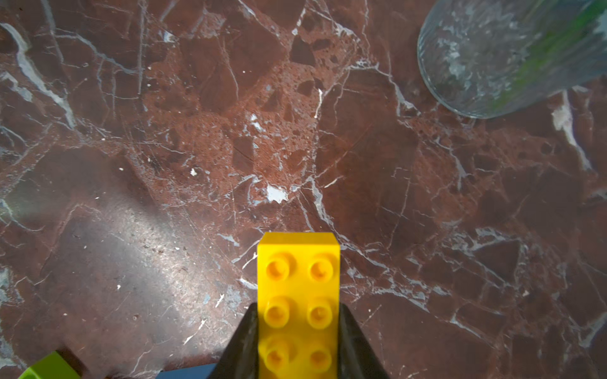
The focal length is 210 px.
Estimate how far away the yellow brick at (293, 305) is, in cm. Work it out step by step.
Actual span ≈ 3.1 cm
Edge pixels: (258, 305), (338, 305)
Apparent span = 338 - 258 = 80 px
Distance = focal length · actual span / apparent span = 210 · 3.1 / 80 = 8.1 cm
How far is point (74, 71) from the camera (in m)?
0.198
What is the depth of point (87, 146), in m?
0.194
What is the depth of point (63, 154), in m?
0.193
